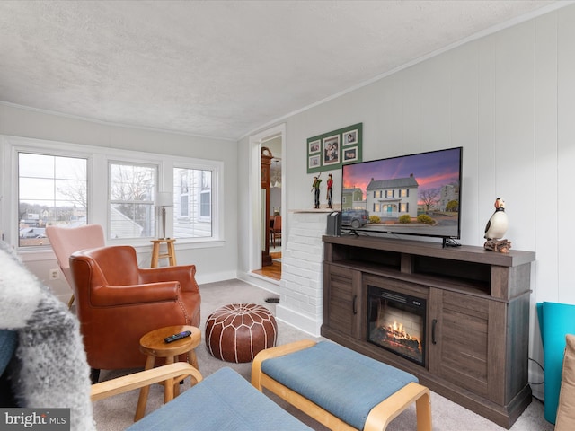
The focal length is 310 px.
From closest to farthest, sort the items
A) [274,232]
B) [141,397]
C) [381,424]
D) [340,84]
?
[381,424]
[141,397]
[340,84]
[274,232]

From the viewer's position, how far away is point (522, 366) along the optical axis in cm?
191

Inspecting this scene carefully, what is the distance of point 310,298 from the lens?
3.05 metres

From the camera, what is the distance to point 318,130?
3.64m

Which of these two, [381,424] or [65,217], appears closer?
[381,424]

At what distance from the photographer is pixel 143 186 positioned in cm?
468

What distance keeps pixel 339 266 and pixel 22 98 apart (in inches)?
155

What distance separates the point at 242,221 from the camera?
5297mm

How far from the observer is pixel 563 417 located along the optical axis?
152 centimetres

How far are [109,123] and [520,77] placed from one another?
183 inches

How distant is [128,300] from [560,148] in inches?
113

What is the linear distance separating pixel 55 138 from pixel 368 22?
3983 mm

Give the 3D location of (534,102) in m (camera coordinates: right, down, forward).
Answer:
(1.60, -0.73, 2.01)

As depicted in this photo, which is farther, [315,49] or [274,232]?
[274,232]

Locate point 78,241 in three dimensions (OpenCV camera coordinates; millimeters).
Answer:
(-2372, 291, 3504)

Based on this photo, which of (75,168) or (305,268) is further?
(75,168)

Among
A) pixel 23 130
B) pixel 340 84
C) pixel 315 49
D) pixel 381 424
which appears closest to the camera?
pixel 381 424

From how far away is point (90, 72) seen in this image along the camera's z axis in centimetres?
284

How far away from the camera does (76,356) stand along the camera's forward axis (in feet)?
1.43

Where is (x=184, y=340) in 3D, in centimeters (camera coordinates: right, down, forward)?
(-60, 73, 181)

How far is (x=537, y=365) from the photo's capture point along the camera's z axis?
199cm

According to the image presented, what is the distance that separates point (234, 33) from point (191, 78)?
0.92 metres

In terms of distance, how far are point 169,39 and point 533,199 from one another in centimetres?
278
